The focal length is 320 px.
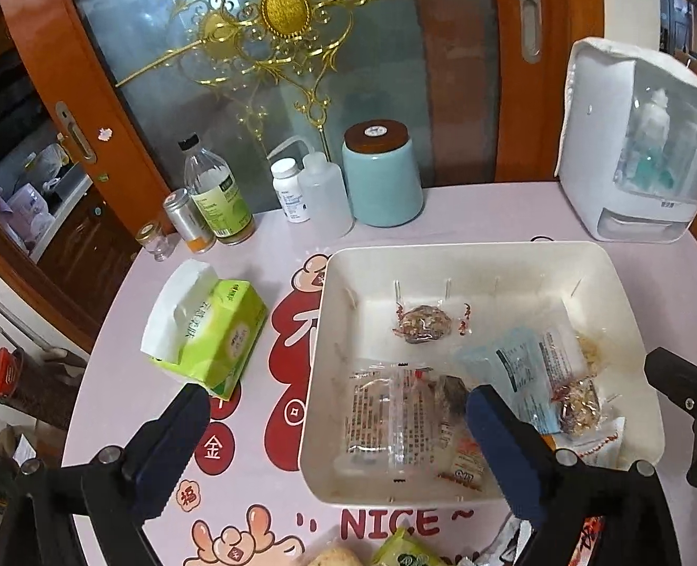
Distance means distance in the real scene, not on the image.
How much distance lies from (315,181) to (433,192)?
21.2 centimetres

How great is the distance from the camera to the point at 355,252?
0.337 meters

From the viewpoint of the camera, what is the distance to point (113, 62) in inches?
12.77

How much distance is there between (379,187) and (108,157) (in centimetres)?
50.9

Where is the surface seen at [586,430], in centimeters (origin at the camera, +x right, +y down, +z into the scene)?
(20.5, 12.1, 20.0)

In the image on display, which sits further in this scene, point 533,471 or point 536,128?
point 536,128

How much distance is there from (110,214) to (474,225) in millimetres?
1549

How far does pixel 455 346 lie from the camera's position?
0.340 meters

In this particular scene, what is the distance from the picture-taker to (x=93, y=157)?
1.502 feet

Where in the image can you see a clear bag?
(400, 415)

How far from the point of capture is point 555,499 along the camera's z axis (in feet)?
0.169

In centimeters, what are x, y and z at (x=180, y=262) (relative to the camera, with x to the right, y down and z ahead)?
(-30.0, -4.0, 52.7)

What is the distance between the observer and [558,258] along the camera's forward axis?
0.310 meters

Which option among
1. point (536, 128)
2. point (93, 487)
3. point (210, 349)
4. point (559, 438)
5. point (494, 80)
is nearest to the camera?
point (93, 487)

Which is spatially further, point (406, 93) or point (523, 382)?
point (406, 93)

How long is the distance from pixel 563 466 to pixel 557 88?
554 millimetres

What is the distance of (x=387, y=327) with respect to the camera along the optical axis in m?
0.370

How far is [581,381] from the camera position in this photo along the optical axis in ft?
0.726
